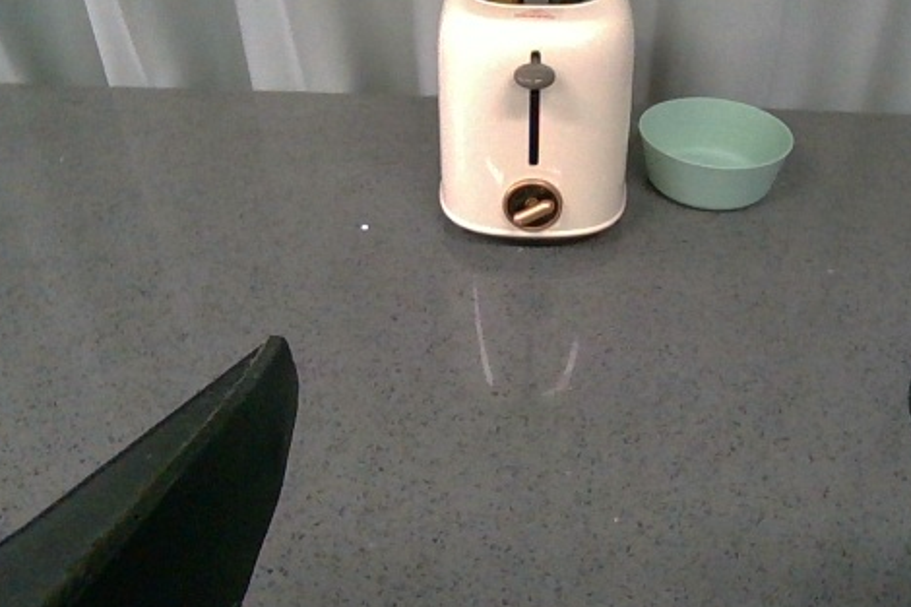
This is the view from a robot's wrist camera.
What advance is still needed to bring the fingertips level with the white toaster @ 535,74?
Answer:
About 34.8 centimetres
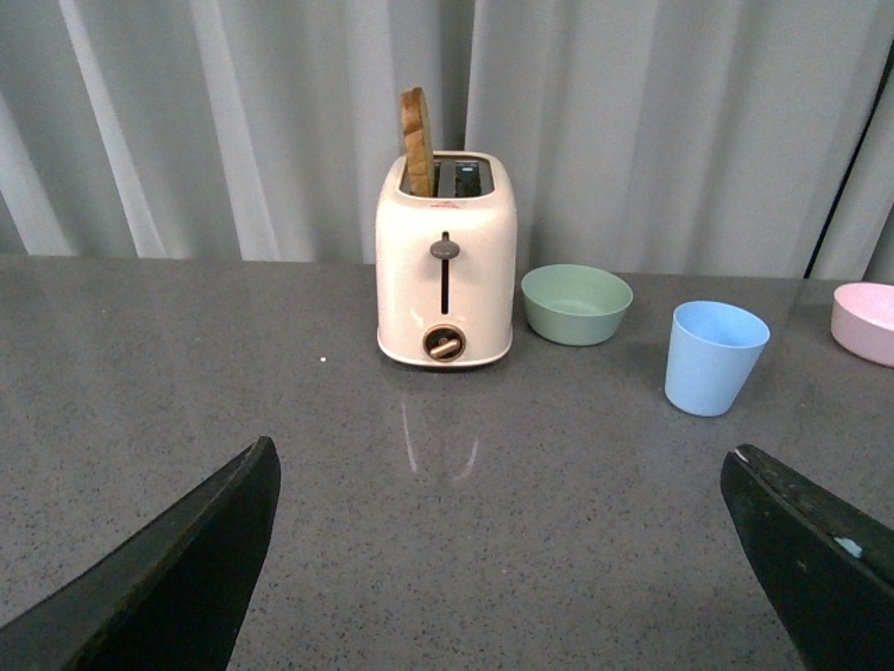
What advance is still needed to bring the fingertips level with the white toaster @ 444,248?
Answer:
About 34.8 centimetres
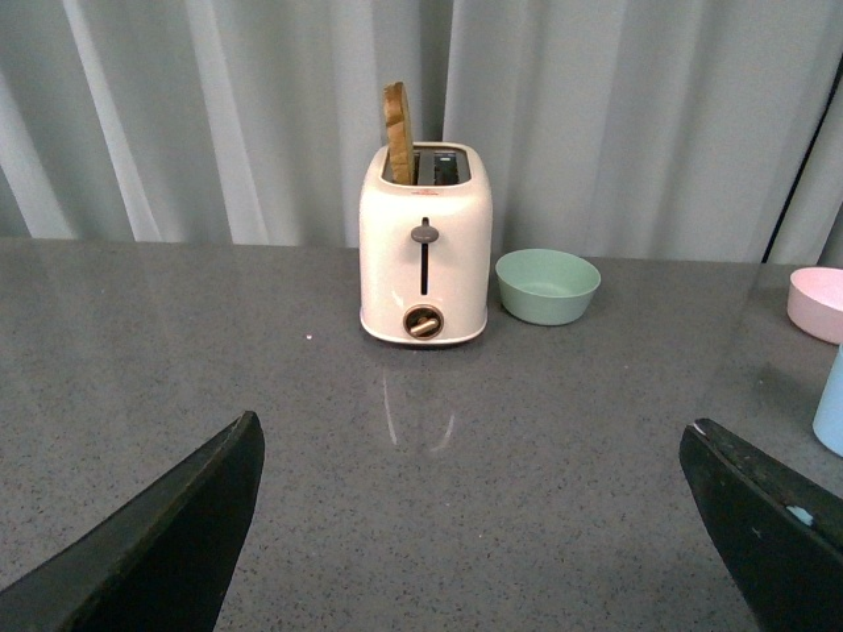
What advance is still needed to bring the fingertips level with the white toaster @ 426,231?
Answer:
About 35.0 centimetres
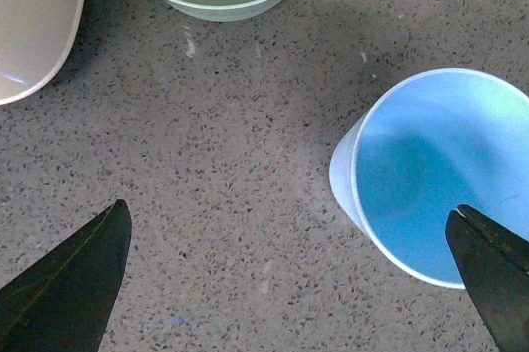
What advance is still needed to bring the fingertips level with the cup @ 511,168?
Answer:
About 4.9 centimetres
